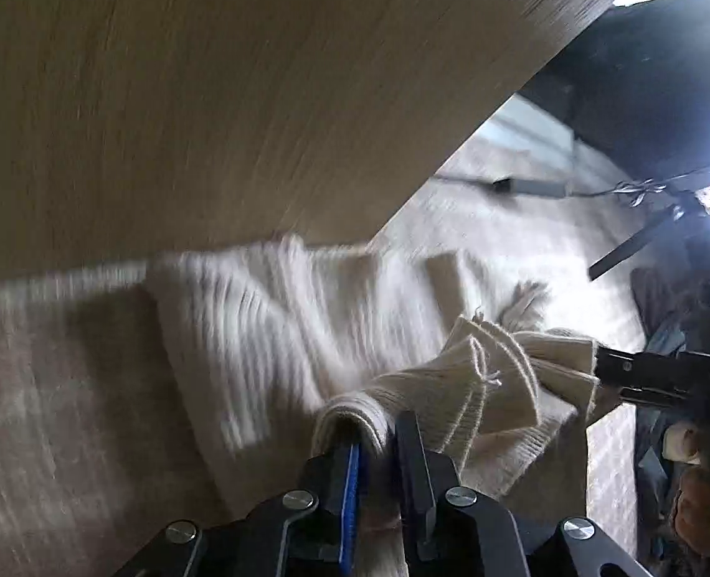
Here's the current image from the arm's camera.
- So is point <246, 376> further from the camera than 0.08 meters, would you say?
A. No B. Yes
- B.
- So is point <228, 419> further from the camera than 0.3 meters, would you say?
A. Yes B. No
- B.
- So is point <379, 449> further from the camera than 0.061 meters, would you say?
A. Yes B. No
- A.
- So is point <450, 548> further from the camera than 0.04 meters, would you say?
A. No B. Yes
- B.
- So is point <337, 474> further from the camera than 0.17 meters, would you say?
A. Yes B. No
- B.
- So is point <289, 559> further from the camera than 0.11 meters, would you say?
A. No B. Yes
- A.
